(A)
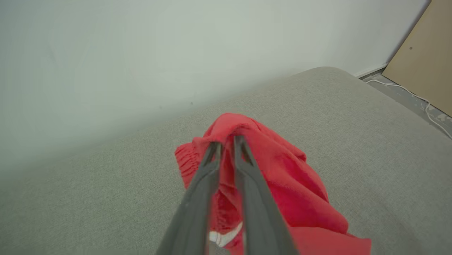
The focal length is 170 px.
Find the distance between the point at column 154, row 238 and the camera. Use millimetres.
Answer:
207 mm from the camera.
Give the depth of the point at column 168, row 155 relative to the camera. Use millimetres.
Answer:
I'd estimate 293 mm.
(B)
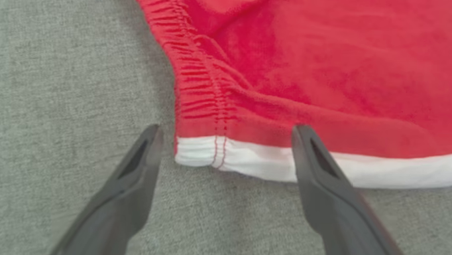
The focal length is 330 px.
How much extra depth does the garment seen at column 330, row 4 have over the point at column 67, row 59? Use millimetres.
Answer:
Roughly 35 mm farther from the camera.
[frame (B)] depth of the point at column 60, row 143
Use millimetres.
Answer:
It's about 130 mm away.
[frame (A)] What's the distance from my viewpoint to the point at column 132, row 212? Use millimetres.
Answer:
That's 228 mm.
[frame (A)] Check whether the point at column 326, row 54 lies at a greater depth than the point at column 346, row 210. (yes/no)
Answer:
Yes.
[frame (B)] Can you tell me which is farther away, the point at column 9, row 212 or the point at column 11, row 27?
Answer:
I think the point at column 11, row 27.
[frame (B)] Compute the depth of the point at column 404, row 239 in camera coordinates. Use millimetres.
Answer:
I'd estimate 152 mm.
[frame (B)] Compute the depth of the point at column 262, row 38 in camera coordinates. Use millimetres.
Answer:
The point at column 262, row 38 sits about 160 mm away.
